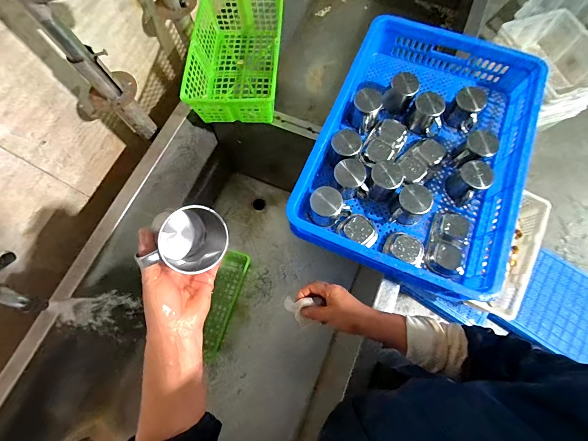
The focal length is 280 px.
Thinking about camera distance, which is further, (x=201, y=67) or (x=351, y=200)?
(x=201, y=67)

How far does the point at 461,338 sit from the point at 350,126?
0.517m

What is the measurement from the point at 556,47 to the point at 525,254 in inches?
47.16

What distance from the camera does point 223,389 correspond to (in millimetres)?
870

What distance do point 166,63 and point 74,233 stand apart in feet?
1.868

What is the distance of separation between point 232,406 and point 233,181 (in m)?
0.719

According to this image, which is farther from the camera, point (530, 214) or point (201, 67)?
point (530, 214)

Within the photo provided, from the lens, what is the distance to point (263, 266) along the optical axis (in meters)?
0.994

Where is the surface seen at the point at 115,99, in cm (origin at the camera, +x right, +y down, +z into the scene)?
(-38.3, -26.1, 60.8)

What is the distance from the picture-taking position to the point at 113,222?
651 mm

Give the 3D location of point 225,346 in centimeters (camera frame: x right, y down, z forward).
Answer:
(-22.2, 40.6, 90.9)

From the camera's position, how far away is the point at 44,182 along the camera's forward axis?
0.667 metres

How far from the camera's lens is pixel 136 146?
2.812 feet

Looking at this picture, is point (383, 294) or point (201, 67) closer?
point (383, 294)

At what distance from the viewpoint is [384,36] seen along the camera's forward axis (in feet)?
2.324

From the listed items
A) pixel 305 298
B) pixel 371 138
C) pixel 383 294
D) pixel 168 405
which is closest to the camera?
pixel 168 405

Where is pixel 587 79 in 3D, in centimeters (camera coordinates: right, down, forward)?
(145.3, -69.8, 140.0)

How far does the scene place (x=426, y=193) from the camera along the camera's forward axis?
578 millimetres

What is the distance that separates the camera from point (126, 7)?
688 mm

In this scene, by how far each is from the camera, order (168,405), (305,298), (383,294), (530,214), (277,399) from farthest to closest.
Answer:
(530,214) > (277,399) > (383,294) > (305,298) > (168,405)

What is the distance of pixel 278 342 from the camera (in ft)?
3.019

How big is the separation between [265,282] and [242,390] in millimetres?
333

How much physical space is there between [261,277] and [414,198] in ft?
1.959
